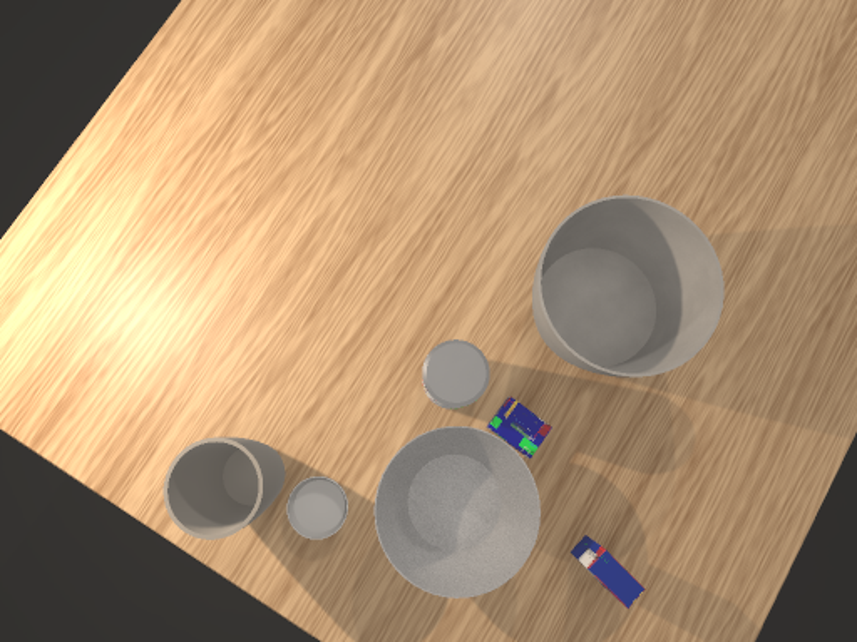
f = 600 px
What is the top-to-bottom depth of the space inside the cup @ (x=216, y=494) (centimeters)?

12.7

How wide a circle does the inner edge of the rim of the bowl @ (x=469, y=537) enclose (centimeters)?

16.7

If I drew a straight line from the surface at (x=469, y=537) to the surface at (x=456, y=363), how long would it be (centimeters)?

21.6

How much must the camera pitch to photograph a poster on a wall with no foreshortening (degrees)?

81

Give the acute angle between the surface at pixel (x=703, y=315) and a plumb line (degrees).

5

